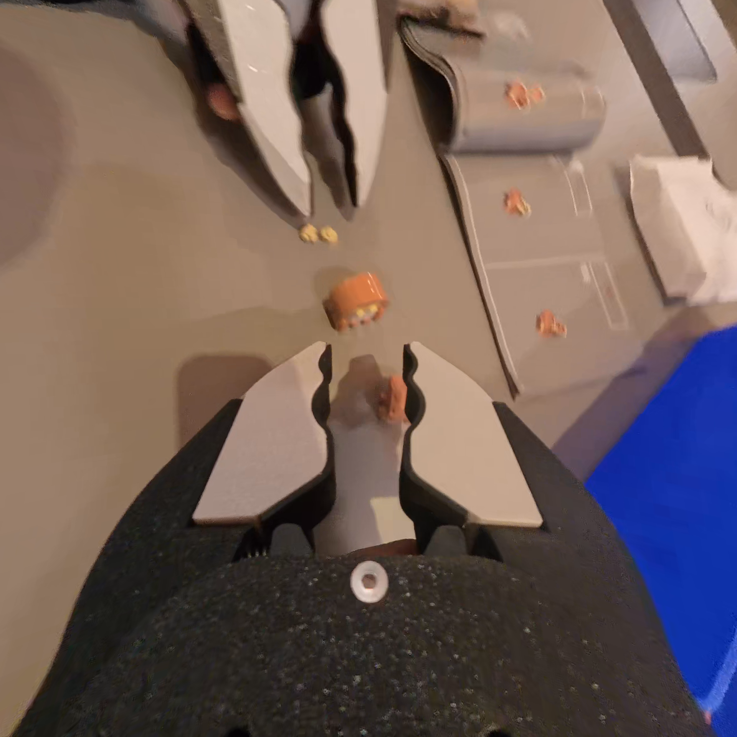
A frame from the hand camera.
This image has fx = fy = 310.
Operator: Going by depth from the camera, is the small brown studded brick assembly at (392, 399) the nearer one relative to point (508, 75)? Yes or no?
Robot: yes
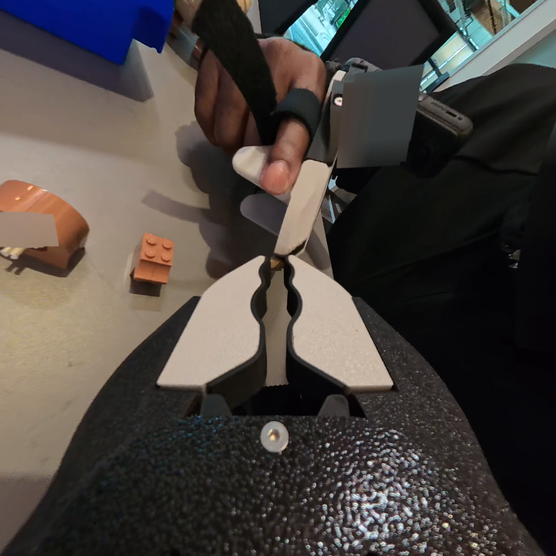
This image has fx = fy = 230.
Operator: Going by depth from the camera, is point (52, 277) the nearer one relative to the blue bin at (75, 27)? Yes or no?
Robot: yes
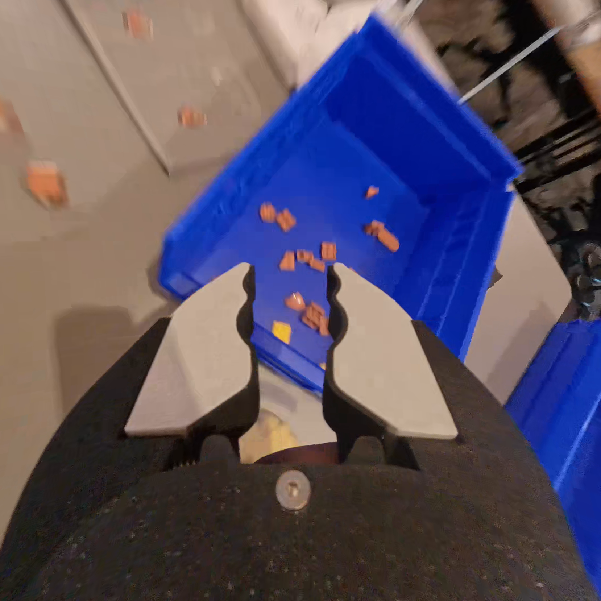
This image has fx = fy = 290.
Operator: Going by depth from the camera, is point (223, 312) the nearer one relative to point (350, 189)? Yes or no?
Robot: yes
